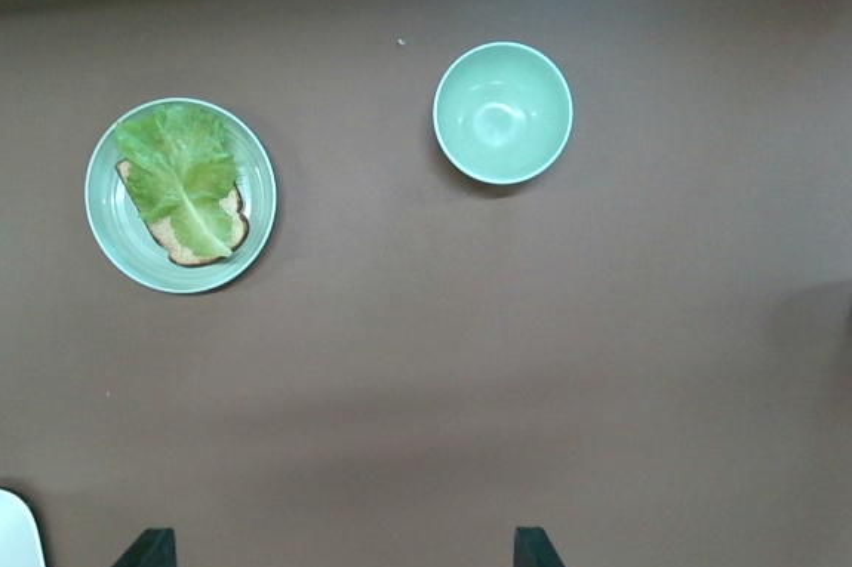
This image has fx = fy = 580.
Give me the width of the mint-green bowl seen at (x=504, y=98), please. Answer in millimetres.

133

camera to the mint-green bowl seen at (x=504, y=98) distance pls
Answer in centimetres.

58.4

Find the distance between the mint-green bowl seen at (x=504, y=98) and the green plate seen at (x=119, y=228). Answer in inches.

16.6

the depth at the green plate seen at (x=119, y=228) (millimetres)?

602

